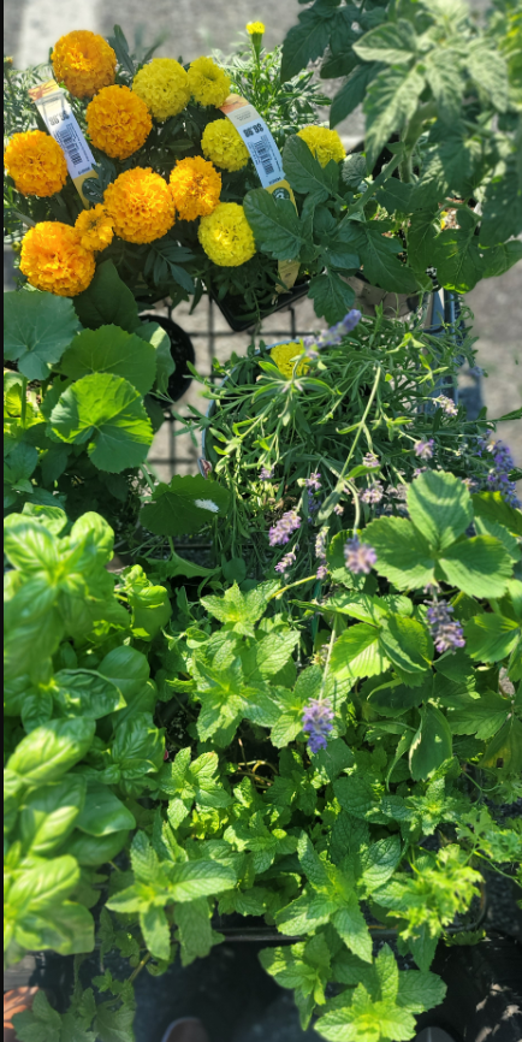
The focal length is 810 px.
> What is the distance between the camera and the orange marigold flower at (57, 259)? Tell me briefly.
62.7 centimeters.
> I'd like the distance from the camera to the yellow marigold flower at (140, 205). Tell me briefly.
I'd estimate 63.3 centimeters.
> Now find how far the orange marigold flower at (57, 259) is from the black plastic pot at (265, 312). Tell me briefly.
Roughly 21.2 centimeters.
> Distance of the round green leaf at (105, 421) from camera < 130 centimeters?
Yes
